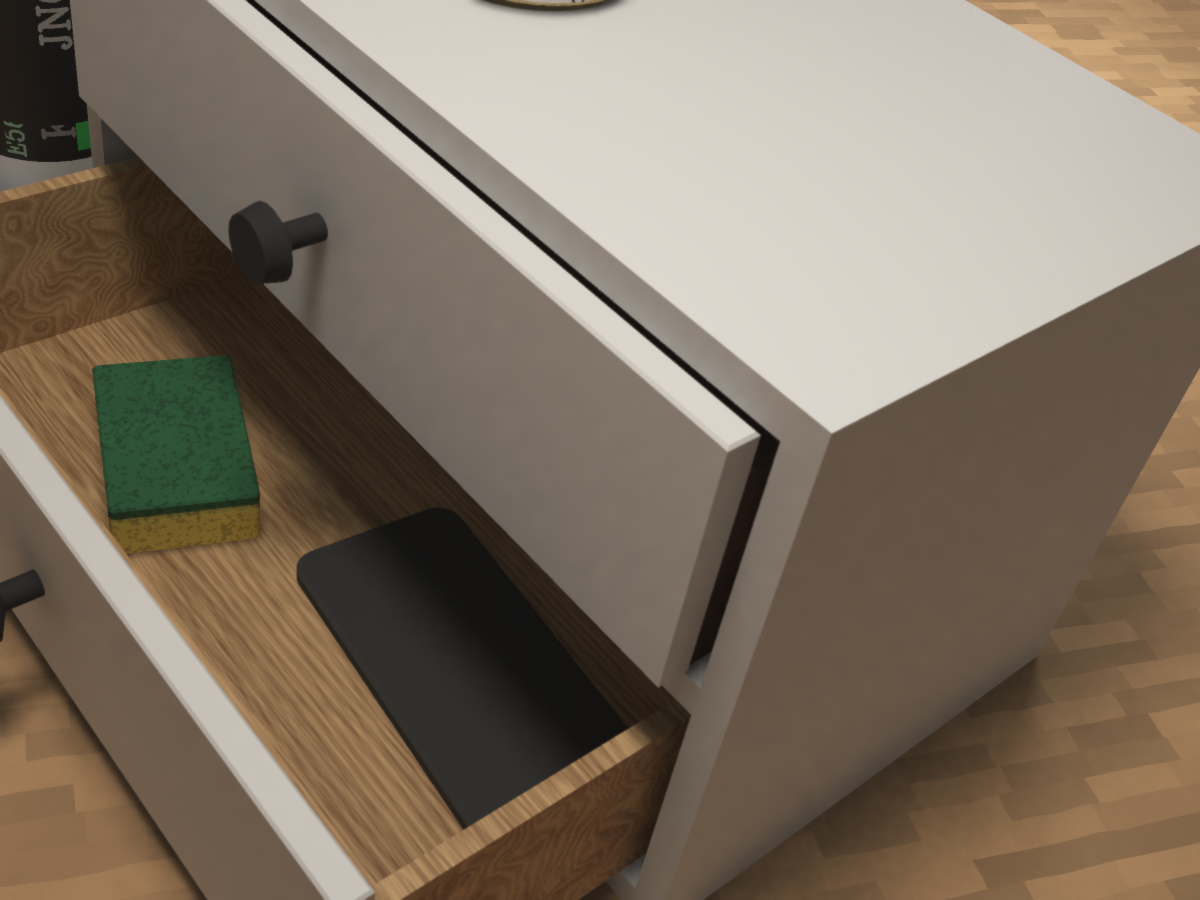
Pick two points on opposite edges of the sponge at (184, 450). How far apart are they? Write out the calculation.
Real size ≈ 5.8 cm
Edges: (102, 460), (249, 444)
Apparent size = √((249 − 102)² + (460 − 444)²) = 148 px
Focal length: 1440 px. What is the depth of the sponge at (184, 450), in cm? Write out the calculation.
Distance from the camera = focal length × real size ÷ apparent size = 1440 × 5.8 ÷ 148 = 56.4 cm
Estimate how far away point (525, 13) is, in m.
0.488
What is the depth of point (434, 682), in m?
0.548
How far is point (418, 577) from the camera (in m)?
0.585
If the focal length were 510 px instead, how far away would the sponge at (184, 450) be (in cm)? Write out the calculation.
Distance from the camera = focal length × real size ÷ apparent size = 510 × 5.8 ÷ 148 = 20.0 cm
